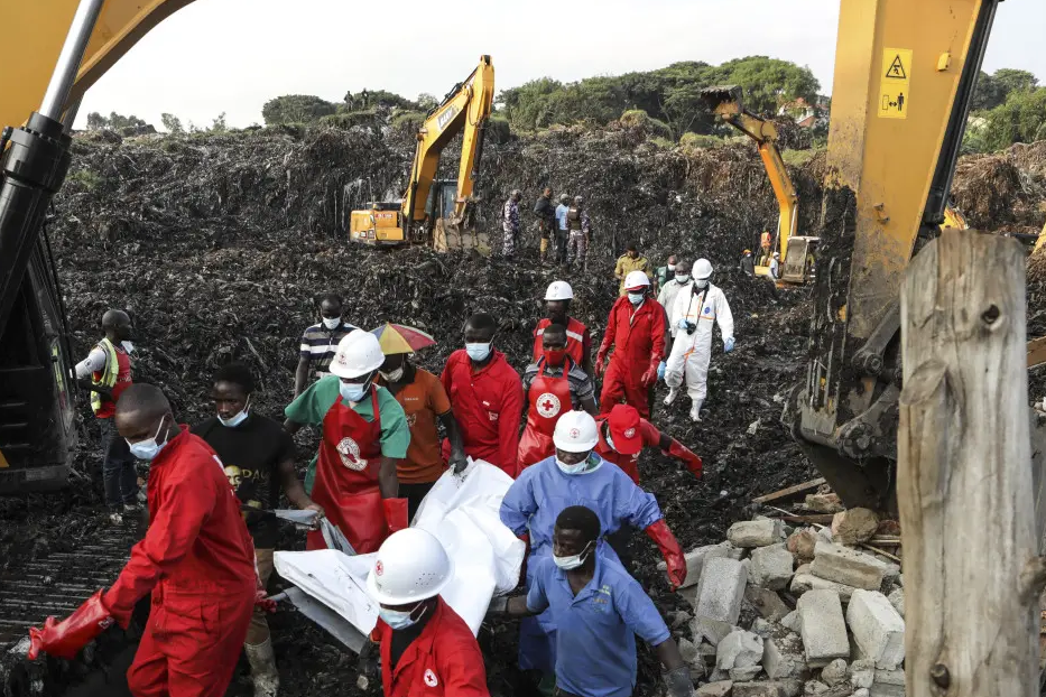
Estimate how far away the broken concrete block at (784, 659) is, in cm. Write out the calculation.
Edge pixels: (786, 634), (786, 678)
Physical size: about 24.4 cm
Size in pixels = 678 - 634 = 44 px
Focal length: about 870 px
Depth = focal length * physical size / size in pixels = 870 * 24.4 / 44 = 482.5 cm
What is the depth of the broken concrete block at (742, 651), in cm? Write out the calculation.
Edge pixels: (716, 649), (763, 648)
Physical size: about 26.4 cm
Size in pixels = sqrt((763 - 716)^2 + (649 - 648)^2) = 47 px
Depth = focal length * physical size / size in pixels = 870 * 26.4 / 47 = 488.7 cm
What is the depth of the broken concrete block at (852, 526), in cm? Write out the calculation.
Edge pixels: (830, 527), (878, 526)
Physical size: about 31.3 cm
Size in pixels = sqrt((878 - 830)^2 + (527 - 526)^2) = 48 px
Depth = focal length * physical size / size in pixels = 870 * 31.3 / 48 = 567.3 cm
